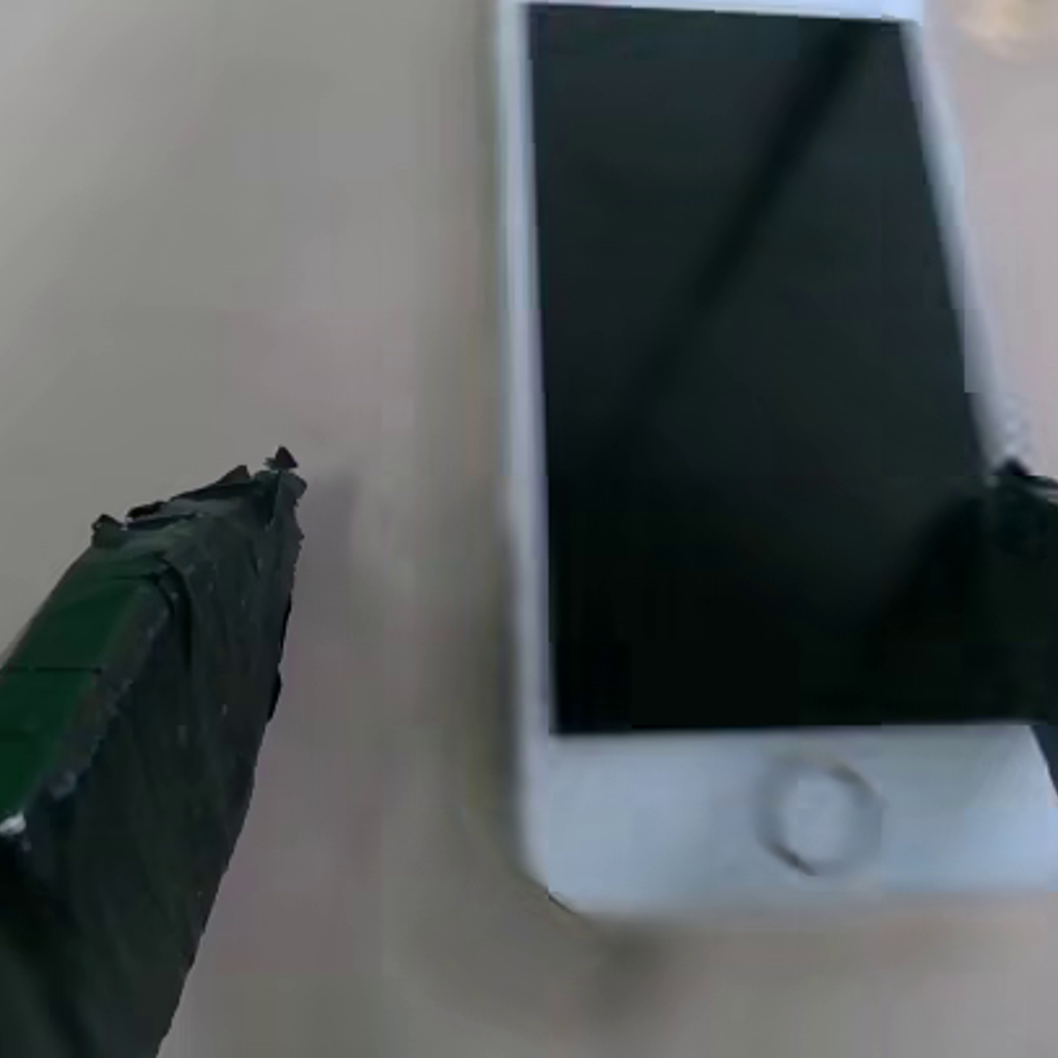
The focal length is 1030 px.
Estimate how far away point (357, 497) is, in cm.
10.8
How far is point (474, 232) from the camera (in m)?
0.123
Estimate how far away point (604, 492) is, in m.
0.103
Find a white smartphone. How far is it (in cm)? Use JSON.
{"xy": [827, 718], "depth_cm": 9.4}
